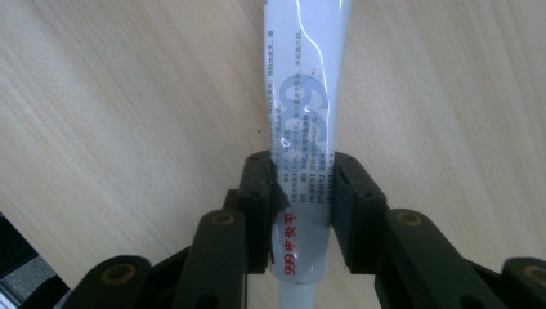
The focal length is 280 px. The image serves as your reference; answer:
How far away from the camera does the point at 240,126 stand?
0.126 m

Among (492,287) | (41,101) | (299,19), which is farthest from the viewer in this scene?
(41,101)

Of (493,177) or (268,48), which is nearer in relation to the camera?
(268,48)

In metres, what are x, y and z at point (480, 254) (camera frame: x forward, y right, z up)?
(0.148, 0.111, -0.053)

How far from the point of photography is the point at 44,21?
0.371 ft

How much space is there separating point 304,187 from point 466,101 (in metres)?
0.094

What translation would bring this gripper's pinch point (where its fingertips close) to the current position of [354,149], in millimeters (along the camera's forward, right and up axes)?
(18, 30, 11)

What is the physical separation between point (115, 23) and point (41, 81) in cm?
4.1

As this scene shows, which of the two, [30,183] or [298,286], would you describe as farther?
[30,183]

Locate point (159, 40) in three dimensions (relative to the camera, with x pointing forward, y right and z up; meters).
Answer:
(0.116, -0.047, 0.048)

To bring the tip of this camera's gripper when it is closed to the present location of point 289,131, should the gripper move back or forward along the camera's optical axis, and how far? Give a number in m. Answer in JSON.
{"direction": "back", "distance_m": 0.025}

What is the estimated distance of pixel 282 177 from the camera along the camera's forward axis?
0.296 feet

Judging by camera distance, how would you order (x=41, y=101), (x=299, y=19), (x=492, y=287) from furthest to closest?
(x=41, y=101) → (x=299, y=19) → (x=492, y=287)

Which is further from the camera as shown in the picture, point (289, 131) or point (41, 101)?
point (41, 101)

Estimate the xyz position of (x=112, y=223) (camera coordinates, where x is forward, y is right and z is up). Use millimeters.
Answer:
(134, -77, -33)

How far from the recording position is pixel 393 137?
0.426ft

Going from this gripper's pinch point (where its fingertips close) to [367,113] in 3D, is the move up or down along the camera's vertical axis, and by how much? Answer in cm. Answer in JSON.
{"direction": "up", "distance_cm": 2.7}

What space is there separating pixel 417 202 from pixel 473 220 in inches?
1.28

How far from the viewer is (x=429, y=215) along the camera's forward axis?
0.141 meters

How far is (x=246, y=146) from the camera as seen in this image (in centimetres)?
12.8

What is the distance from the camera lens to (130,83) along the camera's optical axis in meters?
0.120

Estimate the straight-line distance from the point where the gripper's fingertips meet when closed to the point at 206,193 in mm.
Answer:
46

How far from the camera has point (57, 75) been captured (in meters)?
0.118

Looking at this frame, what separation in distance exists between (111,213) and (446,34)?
172 mm

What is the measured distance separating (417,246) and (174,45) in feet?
0.372

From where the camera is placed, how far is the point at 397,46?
0.121 meters

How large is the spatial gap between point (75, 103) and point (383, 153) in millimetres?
140
